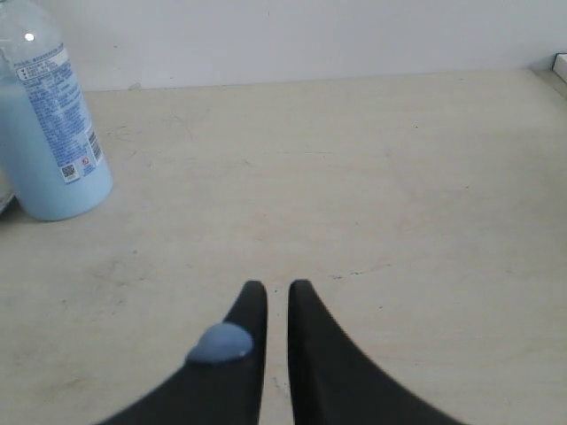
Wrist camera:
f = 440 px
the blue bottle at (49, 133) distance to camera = 24.8 centimetres
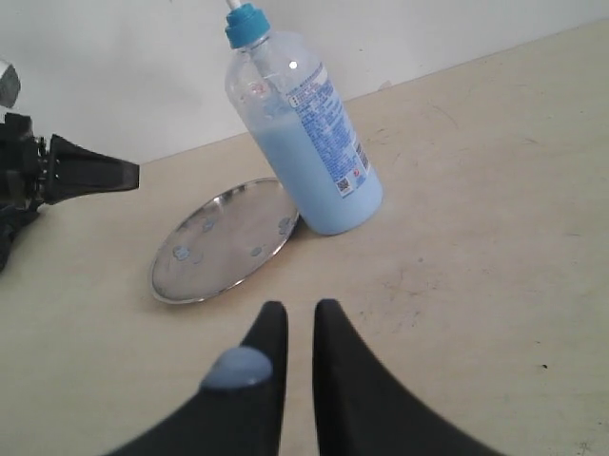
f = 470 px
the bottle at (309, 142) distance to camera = 26.9 centimetres
